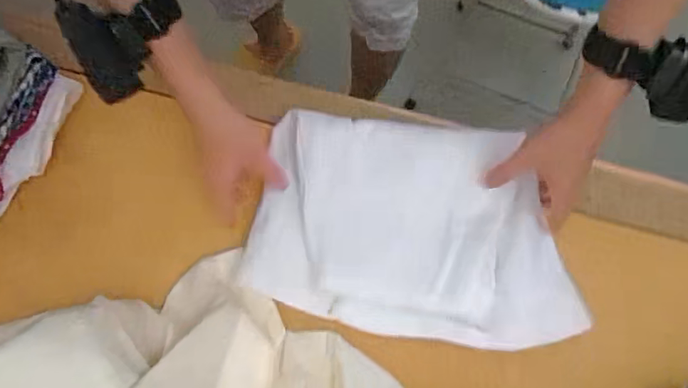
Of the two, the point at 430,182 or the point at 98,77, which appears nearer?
the point at 98,77

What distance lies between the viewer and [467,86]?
1109 mm

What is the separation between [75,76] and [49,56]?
0.033 meters

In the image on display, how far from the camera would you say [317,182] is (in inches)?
20.71

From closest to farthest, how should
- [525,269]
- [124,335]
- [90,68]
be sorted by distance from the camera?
[90,68], [124,335], [525,269]

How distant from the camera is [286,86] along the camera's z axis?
74.8 cm

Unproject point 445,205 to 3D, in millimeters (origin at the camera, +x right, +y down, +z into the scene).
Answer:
(106, 11, 521)

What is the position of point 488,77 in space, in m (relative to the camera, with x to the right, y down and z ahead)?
(0.319, -0.258, 1.109)

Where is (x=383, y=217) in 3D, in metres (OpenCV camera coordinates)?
(0.041, 0.024, 0.519)

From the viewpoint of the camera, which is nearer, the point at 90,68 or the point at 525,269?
the point at 90,68

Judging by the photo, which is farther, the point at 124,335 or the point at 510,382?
the point at 510,382

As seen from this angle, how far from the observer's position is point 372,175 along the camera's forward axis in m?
0.537

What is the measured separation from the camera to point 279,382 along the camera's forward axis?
19.63 inches

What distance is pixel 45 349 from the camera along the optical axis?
44.4 centimetres

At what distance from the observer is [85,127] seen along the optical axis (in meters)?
0.648

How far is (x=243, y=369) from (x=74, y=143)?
1.221 ft

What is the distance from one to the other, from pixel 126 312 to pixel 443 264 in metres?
0.310

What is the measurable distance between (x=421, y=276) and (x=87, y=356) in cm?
31.5

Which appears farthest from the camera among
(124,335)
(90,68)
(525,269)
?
(525,269)

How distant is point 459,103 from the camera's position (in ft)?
3.661

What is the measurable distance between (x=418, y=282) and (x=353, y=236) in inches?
3.11

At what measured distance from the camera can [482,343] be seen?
0.496 meters

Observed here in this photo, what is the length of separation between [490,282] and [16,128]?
1.710ft
